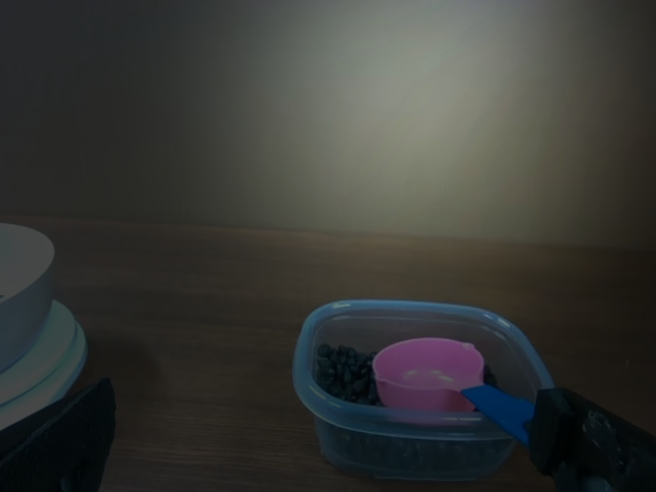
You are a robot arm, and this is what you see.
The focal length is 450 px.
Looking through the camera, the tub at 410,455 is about 0.262 metres away.
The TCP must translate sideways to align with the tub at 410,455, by 0.047 metres to the right.
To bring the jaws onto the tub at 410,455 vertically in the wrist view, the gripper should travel 0.151 metres down.
